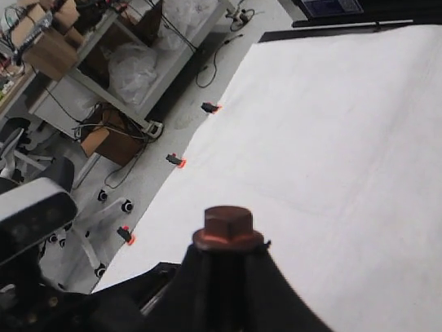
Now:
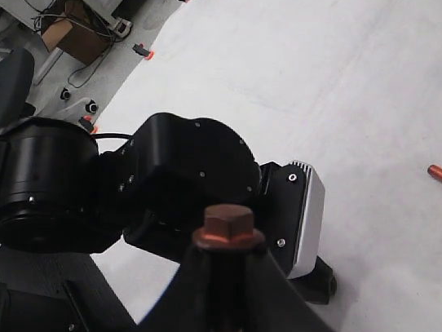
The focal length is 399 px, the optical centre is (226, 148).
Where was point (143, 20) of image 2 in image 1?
[174, 121]
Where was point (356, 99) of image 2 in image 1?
[385, 201]
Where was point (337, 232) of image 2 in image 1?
out of view
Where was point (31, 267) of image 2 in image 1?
out of view
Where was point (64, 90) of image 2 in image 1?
[101, 191]
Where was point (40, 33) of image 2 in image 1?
[80, 141]
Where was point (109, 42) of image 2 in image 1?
[143, 143]
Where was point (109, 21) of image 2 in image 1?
[142, 125]
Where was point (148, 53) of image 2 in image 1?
[180, 161]
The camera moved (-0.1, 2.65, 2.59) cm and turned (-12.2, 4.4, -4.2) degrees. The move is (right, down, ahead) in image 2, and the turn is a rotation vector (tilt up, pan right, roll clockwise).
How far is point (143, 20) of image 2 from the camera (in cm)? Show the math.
Match in image 1: (174, 121)
Lens distortion: small
Without the rotation = (174, 121) rotated by (12.2, -4.4, 4.2) degrees = (145, 27)
Shift in y = 27 - 20 = 7 px, too small to triangulate
Depth by eye ≈ 217.9 cm
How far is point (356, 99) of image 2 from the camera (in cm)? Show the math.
Match in image 1: (385, 201)
Lens distortion: small
Without the rotation = (385, 201) rotated by (12.2, -4.4, 4.2) degrees = (348, 125)
Shift in y = 125 - 99 = 26 px
Pixels from centre = 125 - 148 = -23 px
Depth = (focal length · move down - pixels from centre · move ahead) / shift = (399 · 2.65 - (-23) · 2.59) / 26 = (1057.35 - (-59.57)) / 26 = 1116.92 / 26 = 43.0 cm
